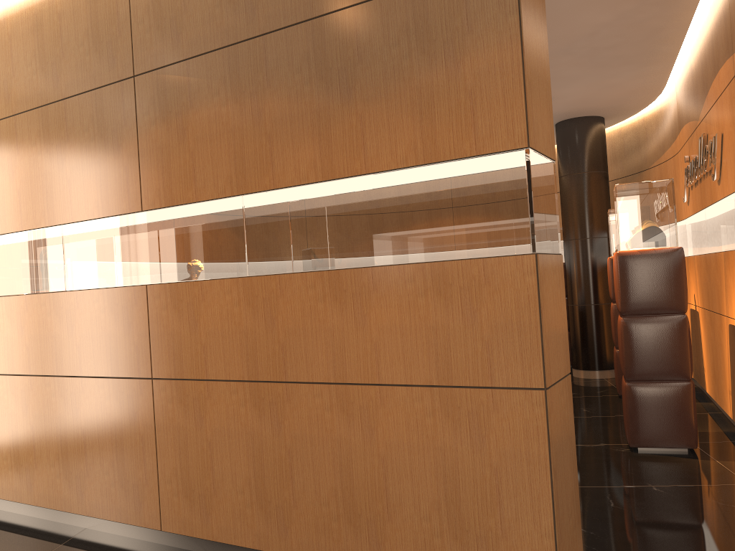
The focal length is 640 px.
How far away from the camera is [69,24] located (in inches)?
149

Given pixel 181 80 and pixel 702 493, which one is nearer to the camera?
pixel 181 80

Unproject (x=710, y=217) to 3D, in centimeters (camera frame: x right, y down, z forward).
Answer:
(293, -50, 543)

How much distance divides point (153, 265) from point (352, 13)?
1.69 metres

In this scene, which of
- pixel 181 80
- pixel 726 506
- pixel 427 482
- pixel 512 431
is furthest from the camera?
pixel 726 506

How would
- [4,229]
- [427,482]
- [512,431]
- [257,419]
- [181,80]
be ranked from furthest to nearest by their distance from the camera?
1. [4,229]
2. [181,80]
3. [257,419]
4. [427,482]
5. [512,431]

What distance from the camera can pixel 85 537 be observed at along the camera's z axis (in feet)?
12.2

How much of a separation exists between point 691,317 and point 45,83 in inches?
254

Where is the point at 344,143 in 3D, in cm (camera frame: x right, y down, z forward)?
(-10, -59, 283)

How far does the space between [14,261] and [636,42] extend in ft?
17.0

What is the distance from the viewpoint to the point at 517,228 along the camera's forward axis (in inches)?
96.5

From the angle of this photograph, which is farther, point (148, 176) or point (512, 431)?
point (148, 176)

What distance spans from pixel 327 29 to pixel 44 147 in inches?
83.3

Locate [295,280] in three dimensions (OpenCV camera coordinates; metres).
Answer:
(-0.34, 0.02, 2.98)

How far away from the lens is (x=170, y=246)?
3395 millimetres

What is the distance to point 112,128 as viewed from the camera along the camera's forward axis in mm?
3601

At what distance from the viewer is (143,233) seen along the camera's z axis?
3.50 meters

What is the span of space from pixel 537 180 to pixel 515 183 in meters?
0.11

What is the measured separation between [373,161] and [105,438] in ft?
7.55

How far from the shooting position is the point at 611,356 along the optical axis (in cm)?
800

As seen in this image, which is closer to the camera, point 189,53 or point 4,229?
point 189,53

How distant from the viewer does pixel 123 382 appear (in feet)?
11.8

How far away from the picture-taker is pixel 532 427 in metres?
2.43
